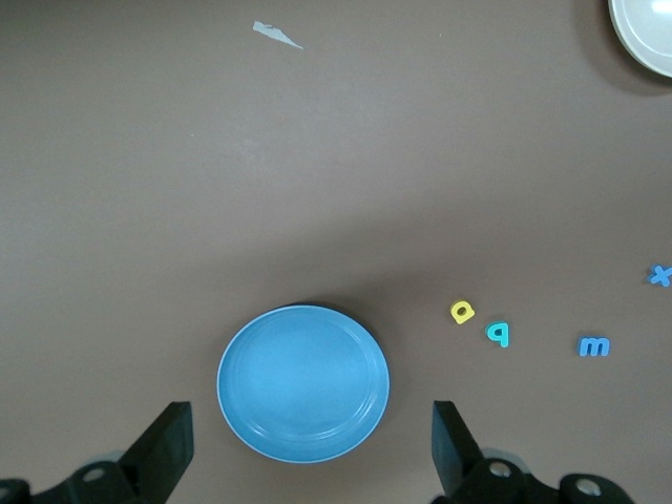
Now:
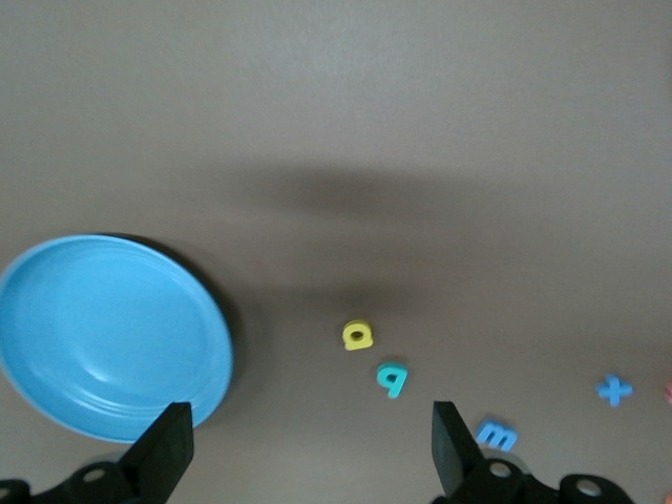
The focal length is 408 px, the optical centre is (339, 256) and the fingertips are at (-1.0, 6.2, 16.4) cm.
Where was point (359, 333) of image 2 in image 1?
[462, 308]
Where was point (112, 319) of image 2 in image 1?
[292, 370]
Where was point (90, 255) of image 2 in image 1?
[267, 328]
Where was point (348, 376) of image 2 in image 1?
[467, 343]
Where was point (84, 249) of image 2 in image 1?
[262, 325]
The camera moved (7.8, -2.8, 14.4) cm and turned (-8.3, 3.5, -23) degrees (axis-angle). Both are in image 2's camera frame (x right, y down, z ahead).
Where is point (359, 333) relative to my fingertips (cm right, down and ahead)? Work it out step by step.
Match in image 1: (462, 308)
Lens distortion: small
With the camera's turn undone = (462, 308) rotated by (8.3, -3.5, 23) degrees = (417, 287)
Disparity in x = 417 − 359 = 58 px
Pixels from centre = 417 − 339 = 78 px
Depth = (focal length × move right − pixels from centre × move ahead) ÷ disparity = (408 × 7.8 − 78 × 14.4) ÷ 58 = (3182.4 − 1123.2) ÷ 58 = 2059.2 ÷ 58 = 35.5 cm
Right of the camera = (x − centre x) × depth ÷ focal length = (359 − 339) × 35.5 ÷ 408 = 1.7 cm
Down from the camera = (y − centre y) × depth ÷ focal length = (333 − 256) × 35.5 ÷ 408 = 6.7 cm
From the fingertips = (right, down, depth) − fingertips = (1.7, 6.7, 35.5) − (-1.0, 6.2, 16.4) = (2.7, 0.5, 19.1) cm
Between the fingers? no
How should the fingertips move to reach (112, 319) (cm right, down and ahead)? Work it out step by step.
Match in image 1: (292, 370)
Lens distortion: small
With the camera's turn undone = (292, 370) rotated by (8.3, -3.5, 23) degrees = (240, 279)
Disparity in x = 240 − 112 = 128 px
Pixels from centre = 240 − 339 = -99 px
Depth = (focal length × move right − pixels from centre × move ahead) ÷ disparity = (408 × 7.8 − (-99) × 14.4) ÷ 128 = (3182.4 − (-1425.6)) ÷ 128 = 4608 ÷ 128 = 36.0 cm
Right of the camera ≈ -20.2 cm
Down from the camera ≈ 5.6 cm
From the fingertips = (right, down, depth) − fingertips = (-20.2, 5.6, 36.0) − (-1.0, 6.2, 16.4) = (-19.2, -0.6, 19.6) cm
Between the fingers? no
